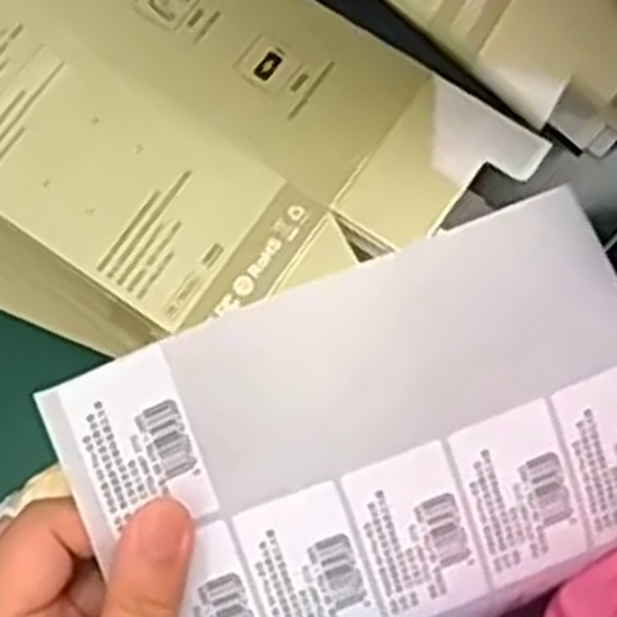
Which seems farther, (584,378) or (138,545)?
(584,378)

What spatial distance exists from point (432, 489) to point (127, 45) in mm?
169

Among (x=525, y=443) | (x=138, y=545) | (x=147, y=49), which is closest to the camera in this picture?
(x=138, y=545)

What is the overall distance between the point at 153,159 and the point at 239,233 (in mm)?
36

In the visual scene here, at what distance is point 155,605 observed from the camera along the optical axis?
0.282m

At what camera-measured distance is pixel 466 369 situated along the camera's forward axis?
1.011 feet

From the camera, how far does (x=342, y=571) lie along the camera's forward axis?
31.1 cm

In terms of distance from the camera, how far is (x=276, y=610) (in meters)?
0.309

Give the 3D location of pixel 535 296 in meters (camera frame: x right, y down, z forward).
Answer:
(0.062, -0.003, 0.308)

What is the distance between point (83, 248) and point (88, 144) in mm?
35

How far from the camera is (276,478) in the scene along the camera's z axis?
306mm

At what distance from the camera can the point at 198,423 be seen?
299 mm

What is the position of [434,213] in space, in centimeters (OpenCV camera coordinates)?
(3.9, -3.0, 34.6)

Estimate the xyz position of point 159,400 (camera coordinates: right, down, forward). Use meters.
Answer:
(-0.040, 0.025, 0.294)

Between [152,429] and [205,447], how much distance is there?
0.017m

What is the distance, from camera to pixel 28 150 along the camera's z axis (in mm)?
343

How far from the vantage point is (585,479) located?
1.057 feet

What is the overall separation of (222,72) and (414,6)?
0.074m

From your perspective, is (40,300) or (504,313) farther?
(40,300)

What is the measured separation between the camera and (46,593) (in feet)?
0.929

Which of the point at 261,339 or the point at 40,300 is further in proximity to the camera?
the point at 40,300

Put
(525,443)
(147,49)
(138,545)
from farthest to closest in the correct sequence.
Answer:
1. (147,49)
2. (525,443)
3. (138,545)

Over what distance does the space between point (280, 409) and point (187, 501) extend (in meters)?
0.036
